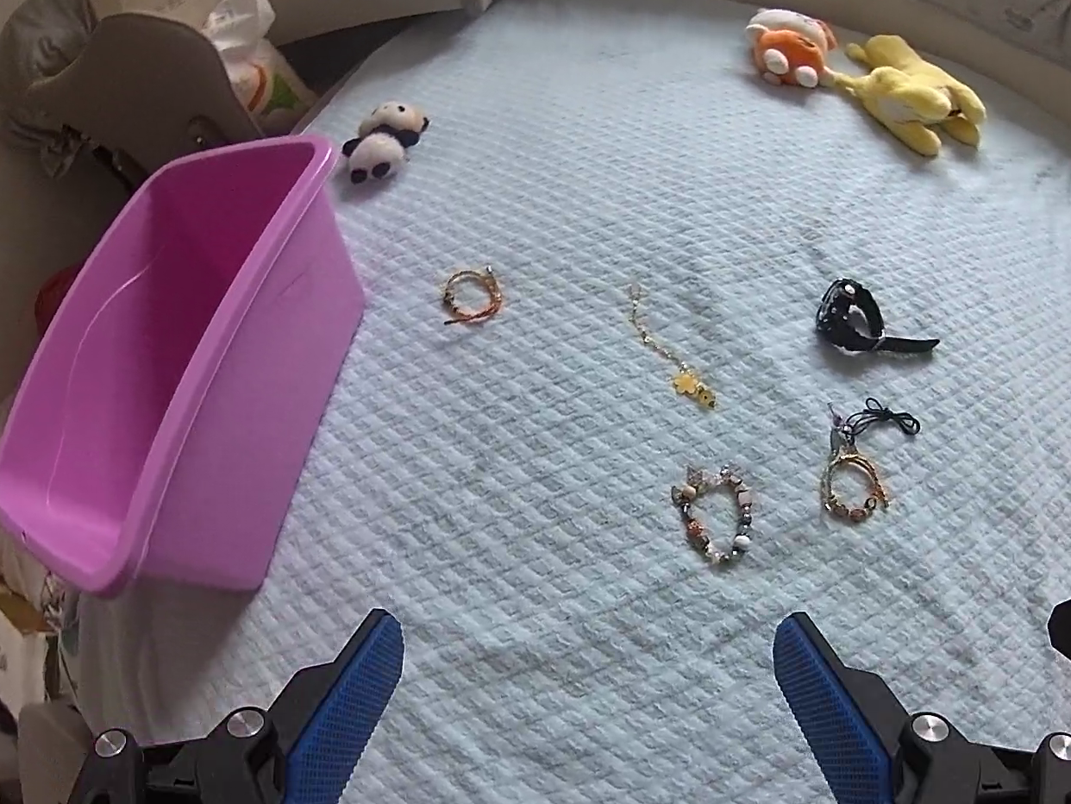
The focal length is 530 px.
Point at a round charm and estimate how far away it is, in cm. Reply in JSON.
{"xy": [697, 483], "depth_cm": 39.9}
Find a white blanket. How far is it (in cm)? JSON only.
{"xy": [586, 775], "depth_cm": 33.1}
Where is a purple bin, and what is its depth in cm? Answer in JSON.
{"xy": [159, 475], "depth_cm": 21.7}
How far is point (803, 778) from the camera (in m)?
0.324
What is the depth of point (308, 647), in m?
0.360
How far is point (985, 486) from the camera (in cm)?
39.6
